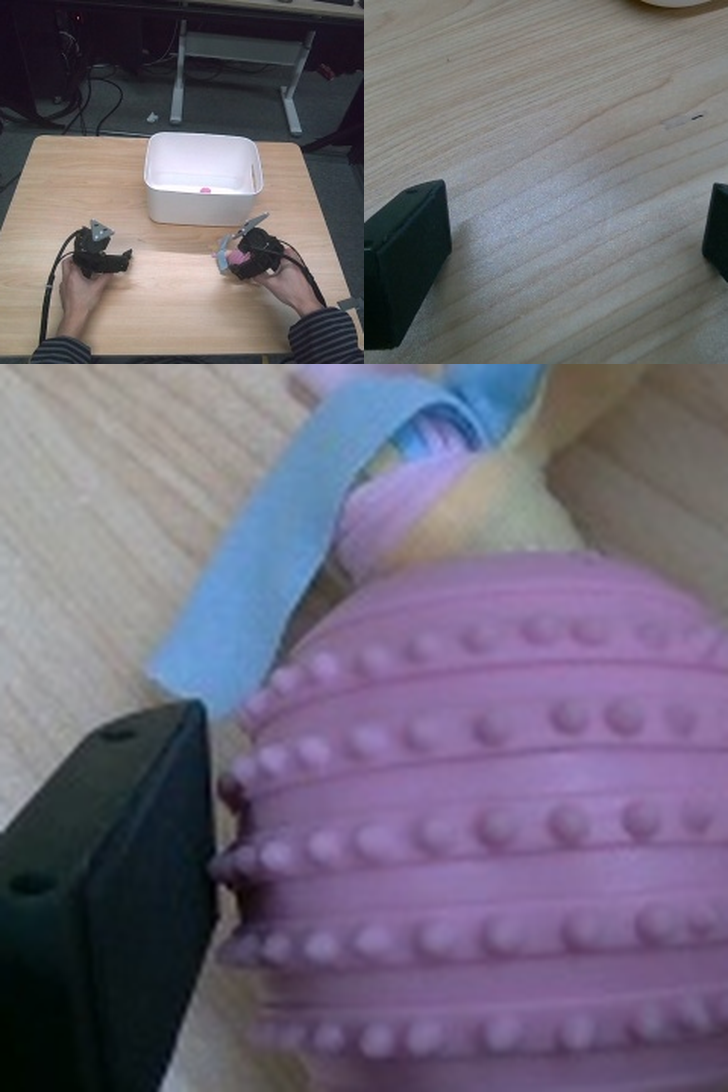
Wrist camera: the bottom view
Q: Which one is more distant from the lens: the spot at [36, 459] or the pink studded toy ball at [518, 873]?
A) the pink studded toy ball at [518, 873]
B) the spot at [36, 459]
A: B
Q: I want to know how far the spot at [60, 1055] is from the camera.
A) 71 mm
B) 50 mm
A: A
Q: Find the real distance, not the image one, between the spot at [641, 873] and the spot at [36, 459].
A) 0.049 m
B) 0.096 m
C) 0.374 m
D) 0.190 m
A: B
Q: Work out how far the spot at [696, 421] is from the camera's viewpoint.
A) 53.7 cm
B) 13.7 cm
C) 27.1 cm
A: B
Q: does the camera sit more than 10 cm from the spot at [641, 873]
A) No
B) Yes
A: A
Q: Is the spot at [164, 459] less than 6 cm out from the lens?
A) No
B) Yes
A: A
